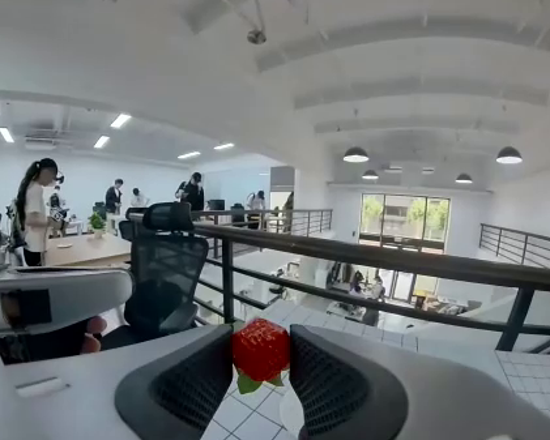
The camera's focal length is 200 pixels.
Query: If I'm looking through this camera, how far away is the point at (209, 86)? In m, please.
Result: About 2.542 metres
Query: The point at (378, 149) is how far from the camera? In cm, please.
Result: About 551.9 centimetres
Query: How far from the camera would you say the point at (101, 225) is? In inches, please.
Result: About 65.6 inches
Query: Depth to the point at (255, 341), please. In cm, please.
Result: About 9.2 centimetres
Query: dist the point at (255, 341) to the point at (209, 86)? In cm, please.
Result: About 334.9 centimetres
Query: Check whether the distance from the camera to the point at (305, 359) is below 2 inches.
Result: No
